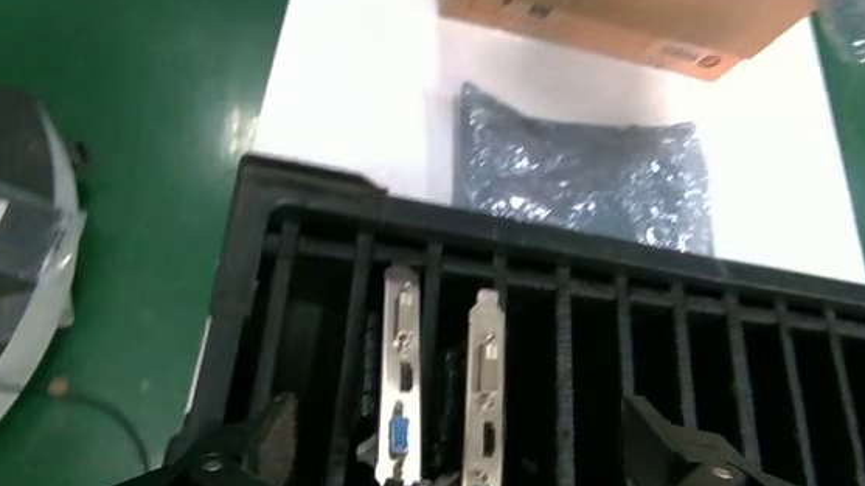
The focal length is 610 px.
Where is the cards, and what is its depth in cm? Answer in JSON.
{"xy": [482, 409], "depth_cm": 27.7}
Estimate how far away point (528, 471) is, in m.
0.327
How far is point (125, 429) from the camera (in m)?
0.958
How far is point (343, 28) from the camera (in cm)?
53.6
